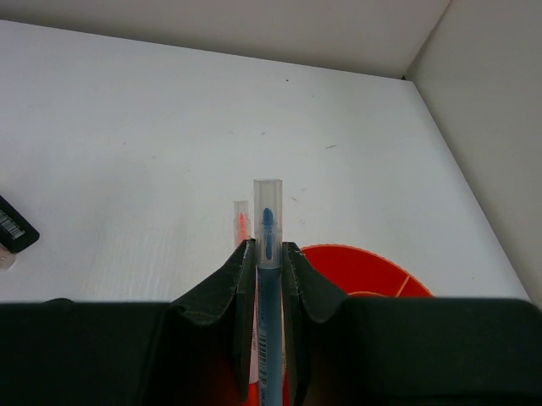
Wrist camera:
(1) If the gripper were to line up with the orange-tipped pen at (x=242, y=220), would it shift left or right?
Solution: left
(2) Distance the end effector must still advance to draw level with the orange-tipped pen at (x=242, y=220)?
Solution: 12.1 centimeters
